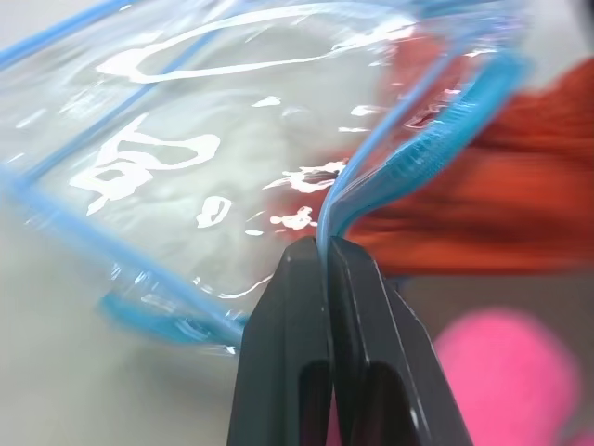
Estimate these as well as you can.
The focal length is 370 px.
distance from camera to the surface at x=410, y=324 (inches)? 2.5 inches
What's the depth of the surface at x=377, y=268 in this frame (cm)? 7.6 centimeters
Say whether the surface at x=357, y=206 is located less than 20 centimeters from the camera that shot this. yes
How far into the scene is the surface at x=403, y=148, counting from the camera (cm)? 9.3 centimeters
